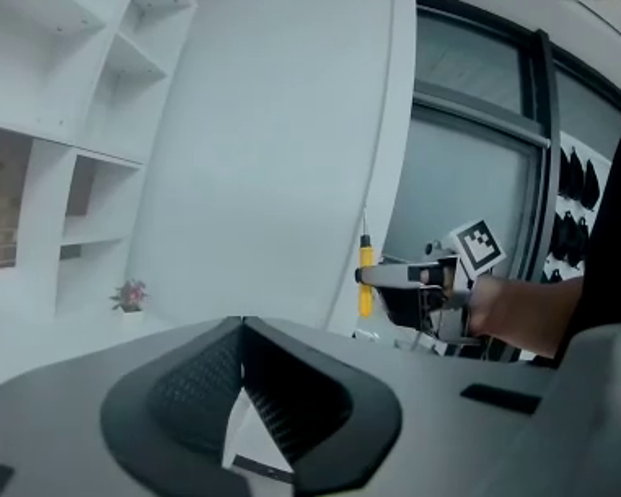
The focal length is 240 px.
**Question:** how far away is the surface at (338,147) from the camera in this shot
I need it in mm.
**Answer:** roughly 836 mm

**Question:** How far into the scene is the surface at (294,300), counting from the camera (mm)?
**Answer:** roughly 917 mm

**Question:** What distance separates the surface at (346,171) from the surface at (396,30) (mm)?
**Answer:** roughly 634 mm

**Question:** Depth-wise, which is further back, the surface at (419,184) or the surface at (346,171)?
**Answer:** the surface at (419,184)

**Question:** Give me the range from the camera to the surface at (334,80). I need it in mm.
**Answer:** roughly 795 mm

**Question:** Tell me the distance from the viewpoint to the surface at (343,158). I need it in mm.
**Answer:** roughly 843 mm

